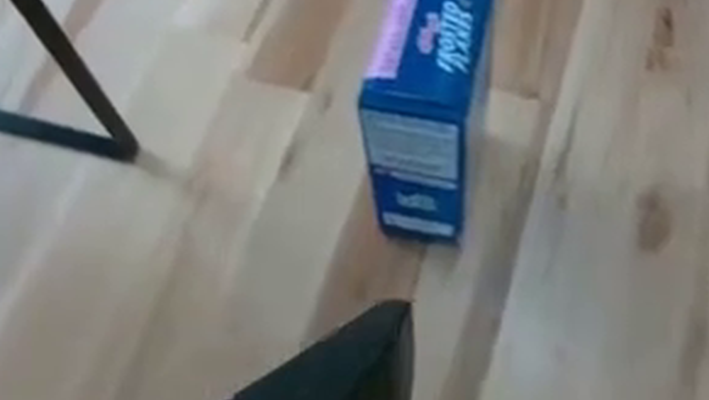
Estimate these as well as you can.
The image puts the spot at <632, 354> at a depth of 364 mm.
The estimated distance from the spot at <417, 318> to the spot at <210, 142> is 147 mm.
From the viewpoint of this photo, the spot at <707, 47> is 437 mm away.
The distance between the lens and the spot at <210, 142> is 440 mm.
Looking through the camera, the spot at <283, 342> is about 387 mm away.
The distance from the camera to the spot at <520, 218> is 402 mm.
Relative to the camera, the spot at <417, 318> sits at a depth of 385 mm.
